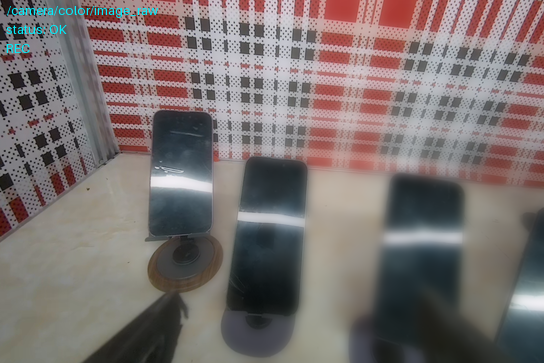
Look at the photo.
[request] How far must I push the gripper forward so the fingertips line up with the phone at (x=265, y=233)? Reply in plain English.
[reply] Along the tool axis, the phone at (x=265, y=233) sits beyond the tool tip by 5.3 inches.
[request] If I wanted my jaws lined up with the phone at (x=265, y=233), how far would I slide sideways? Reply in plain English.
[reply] The lateral shift required before the jaws line up with the phone at (x=265, y=233) is 1.2 inches to the left.
